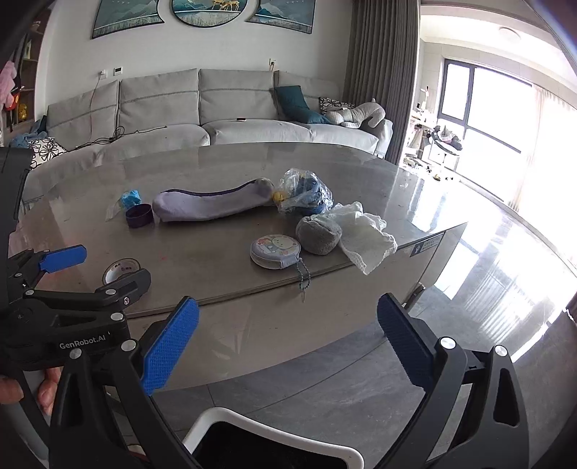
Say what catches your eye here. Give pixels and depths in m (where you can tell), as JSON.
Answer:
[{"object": "wrapper", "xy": [130, 198], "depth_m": 0.292}, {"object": "white-rimmed bin", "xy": [274, 433]}, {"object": "crumpled white paper towel", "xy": [364, 231], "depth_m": 0.268}]

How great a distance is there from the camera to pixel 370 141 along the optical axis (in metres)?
1.76

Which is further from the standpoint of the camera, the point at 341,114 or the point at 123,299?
the point at 341,114

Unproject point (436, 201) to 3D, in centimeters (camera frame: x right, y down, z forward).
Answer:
(38.8, -9.2, 47.7)

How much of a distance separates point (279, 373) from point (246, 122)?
143.9cm

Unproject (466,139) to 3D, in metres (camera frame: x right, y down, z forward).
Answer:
(3.011, -1.660, 2.545)

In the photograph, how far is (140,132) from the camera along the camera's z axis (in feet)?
3.74

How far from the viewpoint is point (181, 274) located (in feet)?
0.68

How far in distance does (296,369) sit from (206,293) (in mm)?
439

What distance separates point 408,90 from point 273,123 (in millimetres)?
1486

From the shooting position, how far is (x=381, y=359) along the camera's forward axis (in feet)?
1.74

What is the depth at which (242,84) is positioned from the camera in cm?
161.1

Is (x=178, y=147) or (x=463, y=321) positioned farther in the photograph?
(x=178, y=147)

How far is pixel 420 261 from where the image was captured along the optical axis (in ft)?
1.21

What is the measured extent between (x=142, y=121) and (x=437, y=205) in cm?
192.0

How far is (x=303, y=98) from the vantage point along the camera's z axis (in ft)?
5.95

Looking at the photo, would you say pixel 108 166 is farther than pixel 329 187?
Yes

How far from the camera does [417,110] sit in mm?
2596
